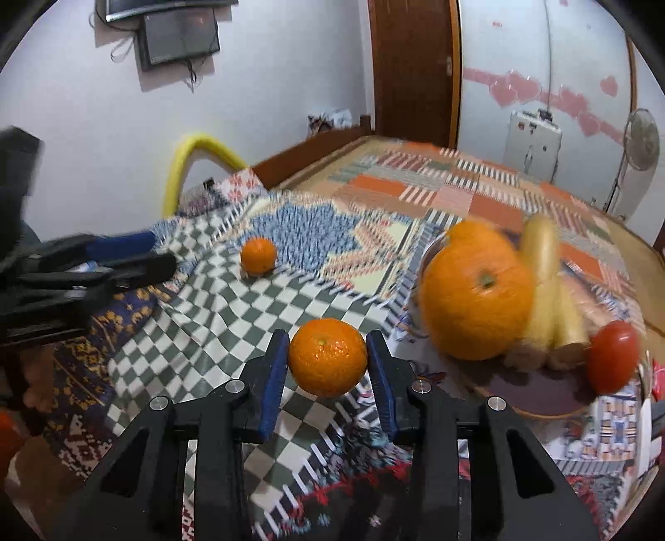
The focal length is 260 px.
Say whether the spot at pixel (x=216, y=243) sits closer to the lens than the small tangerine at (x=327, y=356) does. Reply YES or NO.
NO
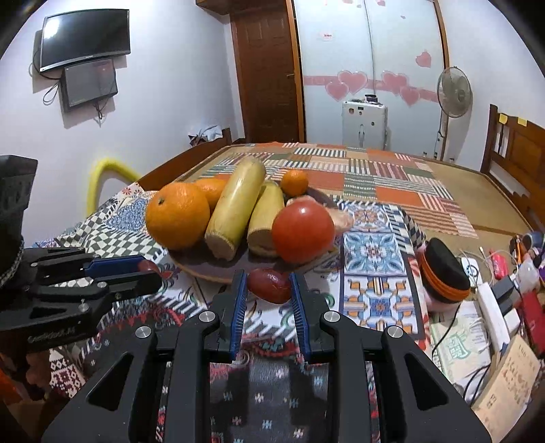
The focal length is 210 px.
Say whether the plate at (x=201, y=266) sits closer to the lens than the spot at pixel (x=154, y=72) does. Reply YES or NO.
YES
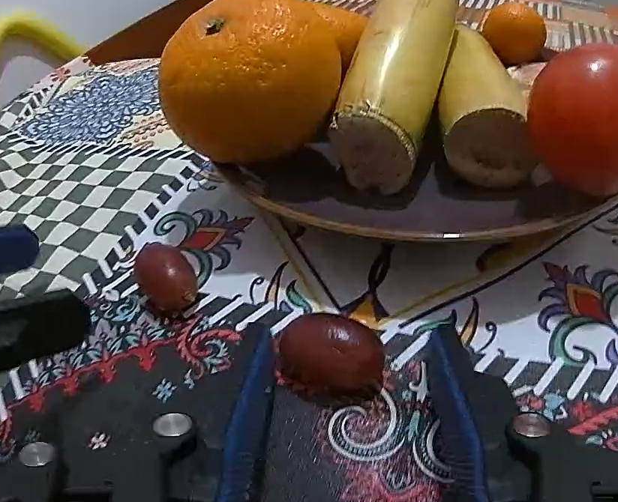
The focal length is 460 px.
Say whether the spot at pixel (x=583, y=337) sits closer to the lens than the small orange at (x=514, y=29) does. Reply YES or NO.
YES
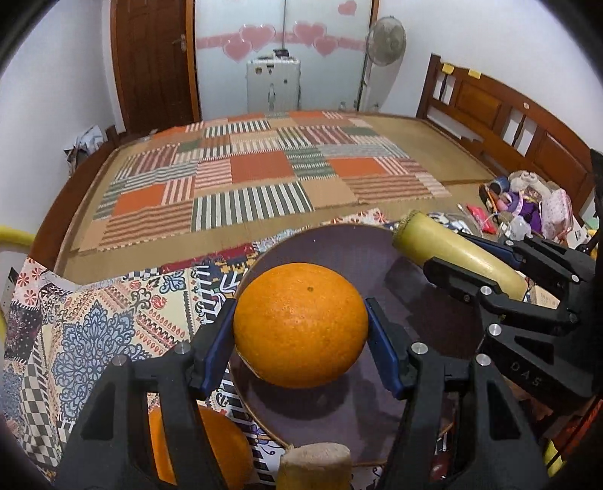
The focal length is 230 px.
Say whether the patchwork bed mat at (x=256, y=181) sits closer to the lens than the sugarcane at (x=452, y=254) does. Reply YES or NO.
NO
